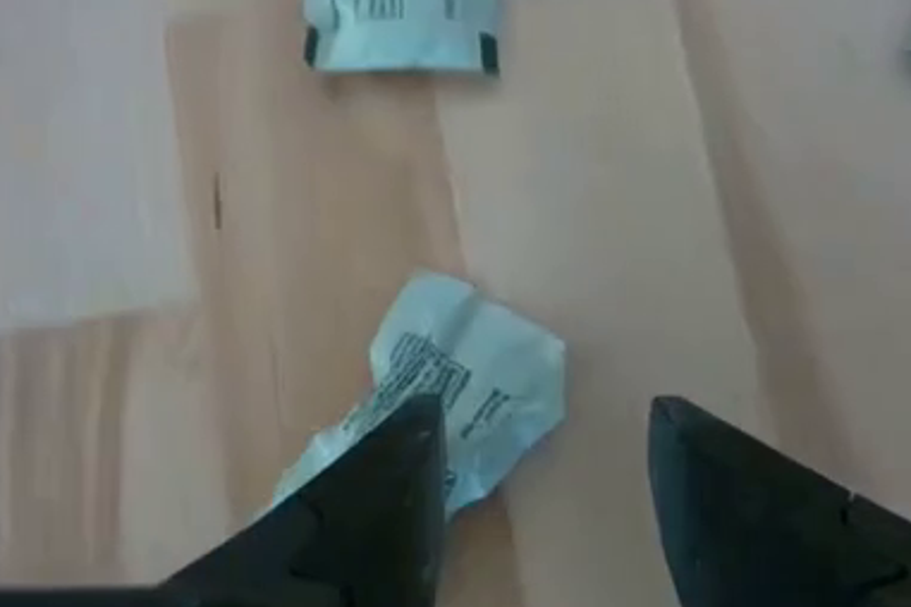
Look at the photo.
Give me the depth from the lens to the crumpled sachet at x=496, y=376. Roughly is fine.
around 5 in
